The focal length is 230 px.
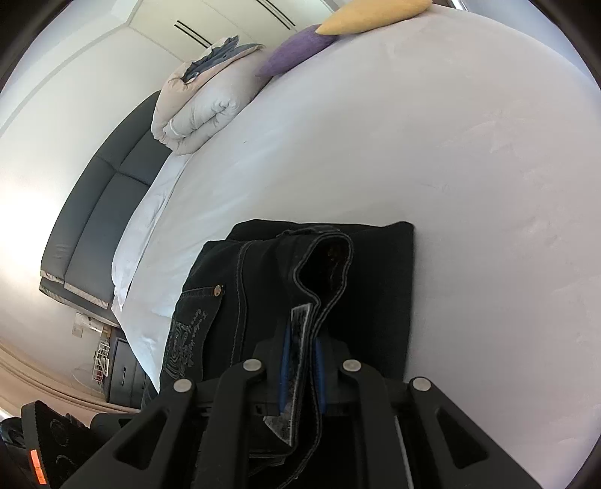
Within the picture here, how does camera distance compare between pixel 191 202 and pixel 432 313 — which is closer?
pixel 432 313

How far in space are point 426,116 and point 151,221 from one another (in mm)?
1267

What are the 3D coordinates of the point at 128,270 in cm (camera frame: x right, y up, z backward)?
(-87.7, -5.3, -92.9)

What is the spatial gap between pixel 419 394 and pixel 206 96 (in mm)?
1141

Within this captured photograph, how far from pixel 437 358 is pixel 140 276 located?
0.95 meters

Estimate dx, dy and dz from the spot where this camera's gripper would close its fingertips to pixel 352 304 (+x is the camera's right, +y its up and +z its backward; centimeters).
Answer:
(2.8, 1.1, 0.0)

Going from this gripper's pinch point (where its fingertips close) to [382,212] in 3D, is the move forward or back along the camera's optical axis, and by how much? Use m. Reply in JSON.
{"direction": "forward", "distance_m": 0.029}

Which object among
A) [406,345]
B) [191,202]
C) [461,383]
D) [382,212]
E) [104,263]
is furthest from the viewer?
[104,263]

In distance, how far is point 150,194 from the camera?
3.771 feet

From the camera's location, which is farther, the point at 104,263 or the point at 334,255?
the point at 104,263

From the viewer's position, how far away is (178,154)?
1.17 metres

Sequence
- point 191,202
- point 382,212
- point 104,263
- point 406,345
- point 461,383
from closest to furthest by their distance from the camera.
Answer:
1. point 461,383
2. point 406,345
3. point 382,212
4. point 191,202
5. point 104,263

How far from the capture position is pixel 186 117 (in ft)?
2.81

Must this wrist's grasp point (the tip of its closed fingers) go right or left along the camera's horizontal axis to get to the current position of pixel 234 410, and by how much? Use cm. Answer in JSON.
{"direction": "left", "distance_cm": 2.1}

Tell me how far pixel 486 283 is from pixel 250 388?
0.12 m

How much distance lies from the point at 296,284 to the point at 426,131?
0.17 meters

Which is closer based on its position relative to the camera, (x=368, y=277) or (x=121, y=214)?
(x=368, y=277)

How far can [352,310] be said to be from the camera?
5.02 inches

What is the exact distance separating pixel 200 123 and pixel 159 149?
765 mm

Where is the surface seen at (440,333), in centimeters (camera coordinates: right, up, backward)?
(7.1, -3.7, -9.7)

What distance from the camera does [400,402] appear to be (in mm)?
64

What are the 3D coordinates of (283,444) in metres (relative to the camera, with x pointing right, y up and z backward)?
(-0.008, -0.087, -0.083)

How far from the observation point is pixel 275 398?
2.64 inches

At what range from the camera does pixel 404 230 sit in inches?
5.08

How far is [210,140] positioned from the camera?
0.94 meters

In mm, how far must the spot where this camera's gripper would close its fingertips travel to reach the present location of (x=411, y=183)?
124

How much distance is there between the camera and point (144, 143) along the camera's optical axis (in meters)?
1.28
